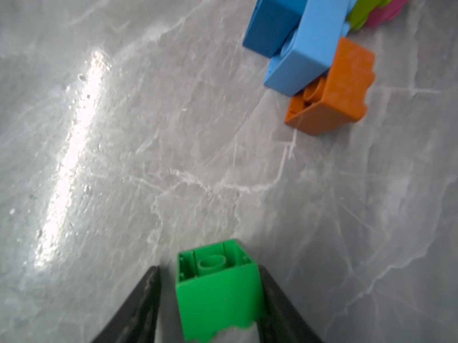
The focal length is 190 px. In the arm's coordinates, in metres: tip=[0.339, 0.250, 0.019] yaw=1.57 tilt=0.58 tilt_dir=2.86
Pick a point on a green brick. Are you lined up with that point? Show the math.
Green brick: at (218, 297)
Where the gripper would land: (202, 276)
Offset right in the picture ~ 0.000 m
Offset up in the picture ~ 0.006 m (measured parallel to the ground, though from here the point appears below the landing spot)
Picture right, in the arm's axes = (cos(yaw), sin(yaw)) = (cos(1.57), sin(1.57)) = (0.001, 1.000)
Picture up, in the arm's axes = (-sin(yaw), cos(yaw)) = (-1.000, 0.001)
Move = offset right * picture right + offset up * picture up = 0.000 * (0.001, 1.000) + 0.006 * (-1.000, 0.001) = (-0.006, 0.000) m
Target = tip + move = (0.339, 0.250) + (-0.006, 0.000) = (0.333, 0.250) m
Length of the move = sqrt((-0.006)**2 + 0.000**2) = 0.006 m
Lined up (within 0.02 m)? 0.006 < 0.02, so yes
